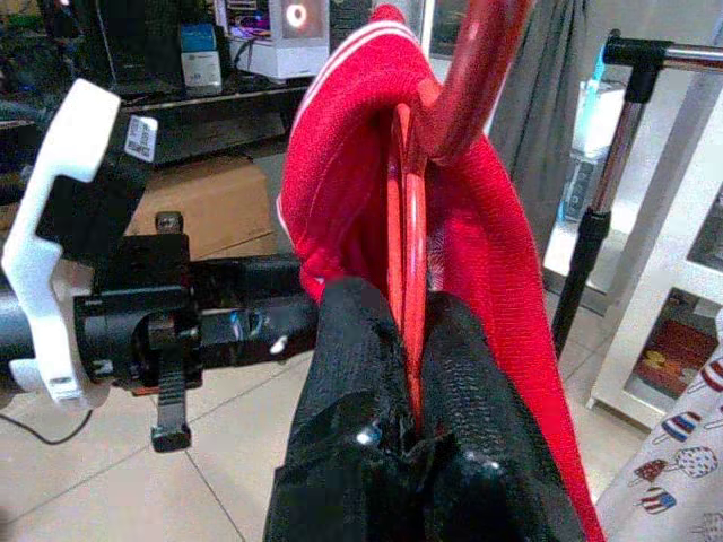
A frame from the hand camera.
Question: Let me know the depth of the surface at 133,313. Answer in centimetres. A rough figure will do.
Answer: Its depth is about 15 centimetres.

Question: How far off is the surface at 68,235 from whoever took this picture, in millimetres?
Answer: I'd estimate 129 millimetres.

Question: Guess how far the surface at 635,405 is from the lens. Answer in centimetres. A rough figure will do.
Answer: The camera is 99 centimetres from the surface at 635,405.

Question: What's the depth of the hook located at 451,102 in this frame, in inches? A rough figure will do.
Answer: Around 2 inches.

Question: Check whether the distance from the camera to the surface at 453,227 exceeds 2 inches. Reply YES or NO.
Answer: YES.

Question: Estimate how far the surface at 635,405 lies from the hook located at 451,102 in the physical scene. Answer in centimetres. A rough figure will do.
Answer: About 114 centimetres, straight-line.

